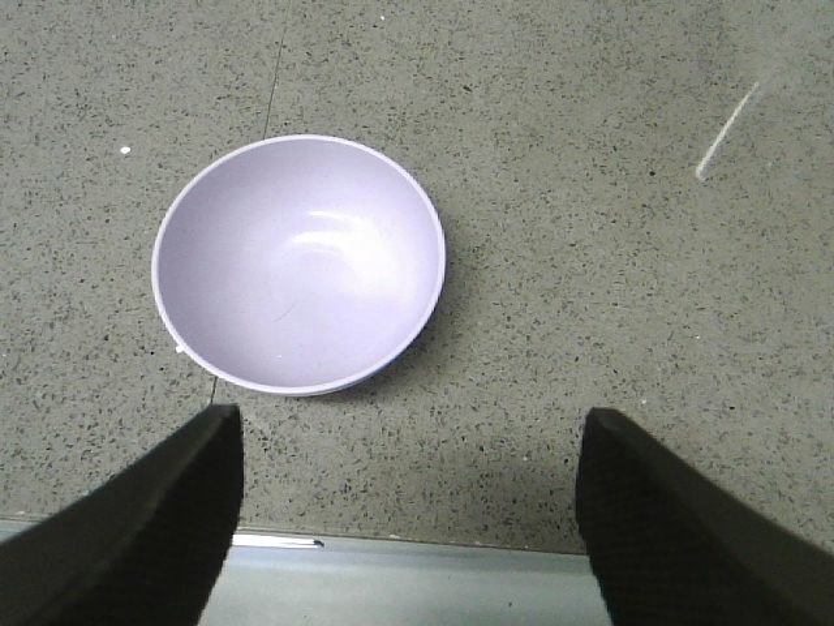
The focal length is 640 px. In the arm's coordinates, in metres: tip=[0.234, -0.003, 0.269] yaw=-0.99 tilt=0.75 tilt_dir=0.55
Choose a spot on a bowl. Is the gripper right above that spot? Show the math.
Bowl: at (300, 261)
Spot straight below the gripper: (390, 511)
Error right in the picture ≈ -0.053 m
Error up in the picture ≈ 0.127 m
Picture right, in the arm's axes = (cos(yaw), sin(yaw)) = (cos(-0.99), sin(-0.99)) = (0.549, -0.836)
Picture up, in the arm's axes = (-sin(yaw), cos(yaw)) = (0.836, 0.549)
Move = error right × picture right + error up × picture up = -0.053 × (0.549, -0.836) + 0.127 × (0.836, 0.549) = (0.077, 0.114) m
New position = tip + move = (0.234, -0.003) + (0.077, 0.114) = (0.311, 0.111) m
Length of the move = √(0.077² + 0.114²) = 0.138 m
Lined up (within 0.02 m)? 0.138 ≥ 0.02, so no
